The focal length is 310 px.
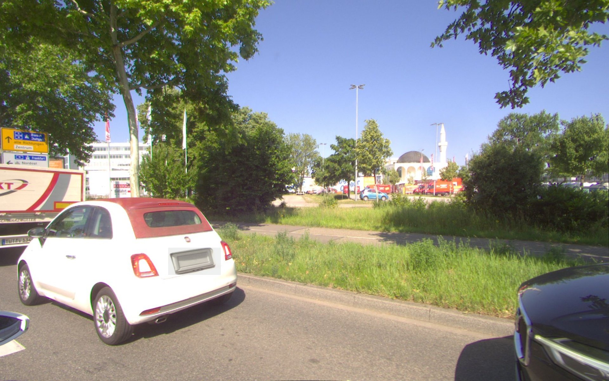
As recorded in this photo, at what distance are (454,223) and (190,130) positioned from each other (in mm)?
55537

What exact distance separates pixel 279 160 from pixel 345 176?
2092cm

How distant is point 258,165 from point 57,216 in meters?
14.0

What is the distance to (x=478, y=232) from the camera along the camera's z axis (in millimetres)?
10847

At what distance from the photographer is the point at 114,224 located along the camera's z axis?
11.4 ft

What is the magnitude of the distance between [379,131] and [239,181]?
434 inches

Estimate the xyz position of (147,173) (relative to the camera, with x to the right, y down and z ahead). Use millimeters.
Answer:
(-11566, -1641, 22862)

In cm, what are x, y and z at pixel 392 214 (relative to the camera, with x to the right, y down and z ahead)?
(382, 76, 1353)

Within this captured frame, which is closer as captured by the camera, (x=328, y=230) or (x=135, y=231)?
(x=135, y=231)

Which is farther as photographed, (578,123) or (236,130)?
(578,123)

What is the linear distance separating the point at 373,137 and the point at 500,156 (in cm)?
1079

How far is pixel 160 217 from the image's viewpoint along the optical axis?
3.76 m

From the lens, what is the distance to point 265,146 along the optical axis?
1760 cm

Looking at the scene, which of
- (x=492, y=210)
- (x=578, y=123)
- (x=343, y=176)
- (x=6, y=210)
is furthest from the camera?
(x=343, y=176)

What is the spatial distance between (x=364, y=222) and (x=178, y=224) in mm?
10824

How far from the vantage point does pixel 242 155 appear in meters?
17.4

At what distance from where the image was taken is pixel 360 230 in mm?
12771

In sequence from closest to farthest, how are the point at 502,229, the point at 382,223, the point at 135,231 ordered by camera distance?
1. the point at 135,231
2. the point at 502,229
3. the point at 382,223

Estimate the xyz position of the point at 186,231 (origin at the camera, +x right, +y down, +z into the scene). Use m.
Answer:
(-1.45, 0.42, 3.82)

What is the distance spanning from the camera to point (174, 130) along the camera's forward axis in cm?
1488

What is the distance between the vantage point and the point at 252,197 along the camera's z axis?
57.7 ft

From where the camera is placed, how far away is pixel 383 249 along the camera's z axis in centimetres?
682
